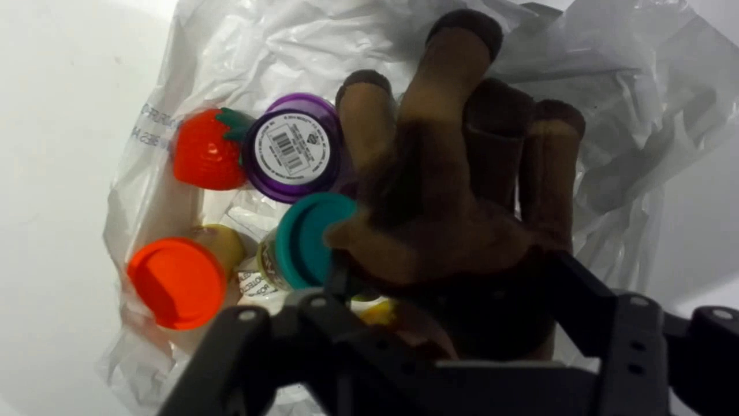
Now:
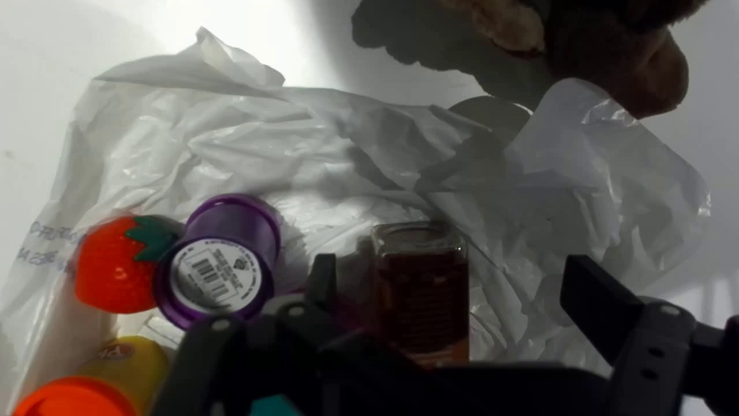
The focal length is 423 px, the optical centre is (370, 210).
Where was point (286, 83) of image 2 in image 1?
out of view
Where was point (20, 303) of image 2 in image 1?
[133, 175]
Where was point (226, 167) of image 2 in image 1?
[298, 65]
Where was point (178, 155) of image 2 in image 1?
[258, 52]
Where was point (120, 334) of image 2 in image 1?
[205, 220]
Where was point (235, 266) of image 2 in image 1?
[308, 140]
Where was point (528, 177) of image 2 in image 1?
[573, 57]
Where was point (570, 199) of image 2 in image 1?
[614, 81]
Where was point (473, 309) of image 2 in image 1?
[517, 208]
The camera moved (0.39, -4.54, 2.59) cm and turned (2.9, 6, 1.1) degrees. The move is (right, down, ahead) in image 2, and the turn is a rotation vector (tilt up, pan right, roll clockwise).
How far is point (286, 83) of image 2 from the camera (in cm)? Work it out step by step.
Same point in image 1: out of view, so can't triangulate
Estimated depth ≈ 21.2 cm
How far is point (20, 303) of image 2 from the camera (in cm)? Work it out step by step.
Same point in image 1: (133, 175)
Lens distortion: small
With the camera's turn undone = (133, 175) rotated by (-2.9, -6, -1.1) degrees = (71, 200)
Disparity in y = 200 - 303 = -103 px
Pixels from centre = 200 - 210 = -10 px
Depth = (focal length * move down - pixels from centre * move ahead) / disparity = (423 * (-4.54) - (-10) * 2.59) / (-103) = (-1920.42 - (-25.9)) / (-103) = -1894.52 / (-103) = 18.4 cm
